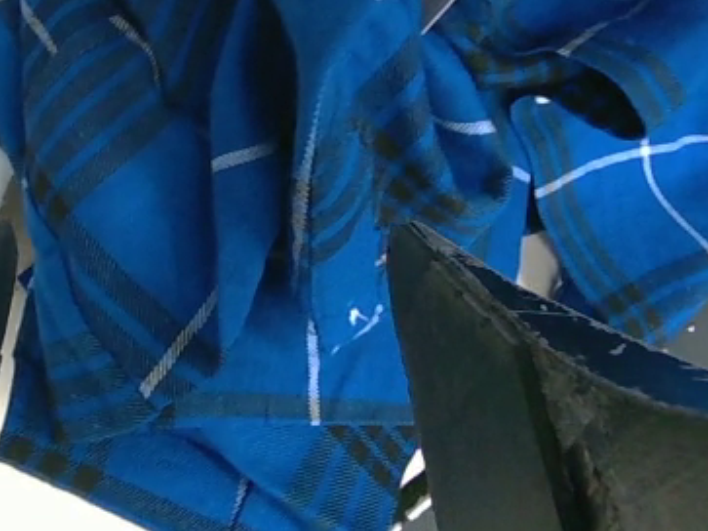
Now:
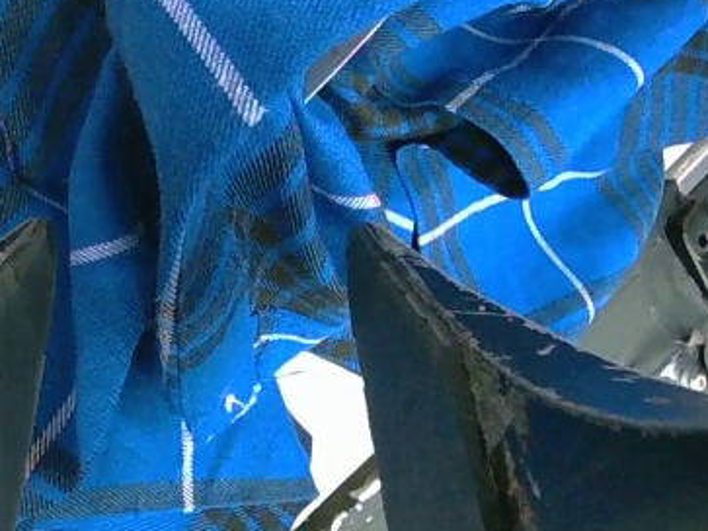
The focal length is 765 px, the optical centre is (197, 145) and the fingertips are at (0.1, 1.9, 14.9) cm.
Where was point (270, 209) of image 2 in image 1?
[390, 121]
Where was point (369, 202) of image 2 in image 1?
[484, 127]
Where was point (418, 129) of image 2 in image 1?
[532, 77]
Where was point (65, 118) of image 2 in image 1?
[207, 41]
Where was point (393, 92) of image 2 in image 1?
[505, 44]
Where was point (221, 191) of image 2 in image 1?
[348, 95]
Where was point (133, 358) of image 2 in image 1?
[266, 263]
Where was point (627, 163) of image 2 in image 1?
out of view
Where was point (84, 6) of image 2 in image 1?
out of view
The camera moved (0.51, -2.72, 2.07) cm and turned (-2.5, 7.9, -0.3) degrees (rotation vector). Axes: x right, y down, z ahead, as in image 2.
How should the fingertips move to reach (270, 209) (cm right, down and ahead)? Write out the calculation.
Match in image 1: (390, 121)
Lens distortion: small
Without the rotation = (390, 121) rotated by (2.5, -7.9, 0.3) degrees = (281, 89)
Parallax in y = 89 - 209 = -120 px
Pixels from centre = 89 - 145 = -56 px
Depth = (focal length * move down - pixels from centre * move ahead) / parallax = (765 * (-2.72) - (-56) * 2.07) / (-120) = (-2080.8 - (-115.92)) / (-120) = -1964.88 / (-120) = 16.4 cm
Right of the camera = (x - centre x) * depth / focal length = (270 - 197) * 16.4 / 765 = 1.6 cm
Down from the camera = (y - centre y) * depth / focal length = (209 - 145) * 16.4 / 765 = 1.4 cm
Offset = (right, down, depth) - fingertips = (1.6, 1.4, 16.4) - (0.1, 1.9, 14.9) = (1.5, -0.5, 1.5) cm
Between the fingers? maybe
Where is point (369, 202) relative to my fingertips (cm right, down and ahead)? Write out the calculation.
Match in image 1: (484, 127)
Lens distortion: small
Without the rotation = (484, 127) rotated by (2.5, -7.9, 0.3) degrees = (369, 96)
Parallax in y = 96 - 202 = -106 px
Pixels from centre = 96 - 145 = -49 px
Depth = (focal length * move down - pixels from centre * move ahead) / parallax = (765 * (-2.72) - (-49) * 2.07) / (-106) = (-2080.8 - (-101.43)) / (-106) = -1979.37 / (-106) = 18.7 cm
Right of the camera = (x - centre x) * depth / focal length = (369 - 197) * 18.7 / 765 = 4.2 cm
Down from the camera = (y - centre y) * depth / focal length = (202 - 145) * 18.7 / 765 = 1.4 cm
Offset = (right, down, depth) - fingertips = (4.2, 1.4, 18.7) - (0.1, 1.9, 14.9) = (4.1, -0.5, 3.8) cm
Between the fingers? no
